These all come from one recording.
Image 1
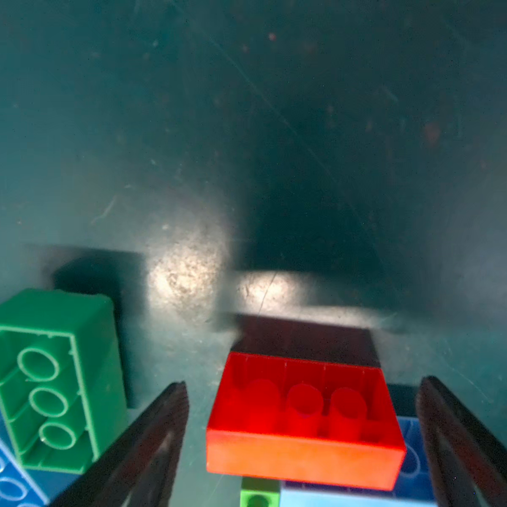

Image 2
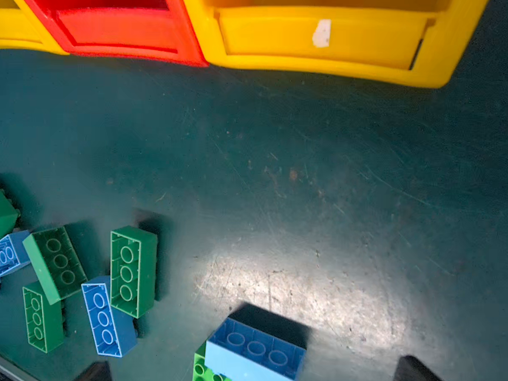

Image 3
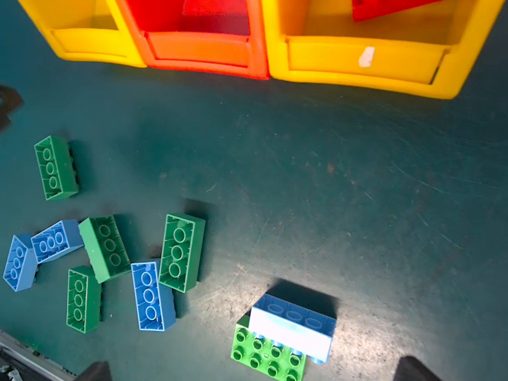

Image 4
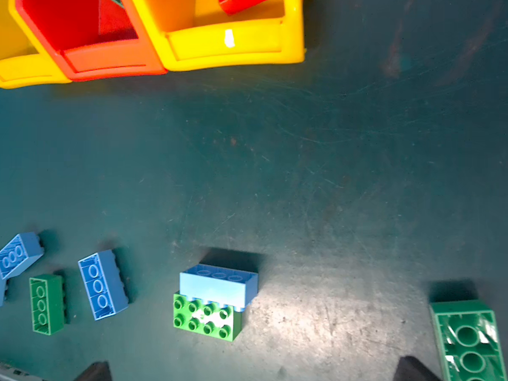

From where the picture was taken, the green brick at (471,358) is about 0.183 meters away.
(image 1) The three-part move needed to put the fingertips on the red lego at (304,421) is 0.006 meters to the right, 0.004 meters down and 0.004 meters back.
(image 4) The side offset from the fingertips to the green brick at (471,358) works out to 0.149 meters to the right.
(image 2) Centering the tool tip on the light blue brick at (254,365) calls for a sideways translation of 0.011 meters to the right.
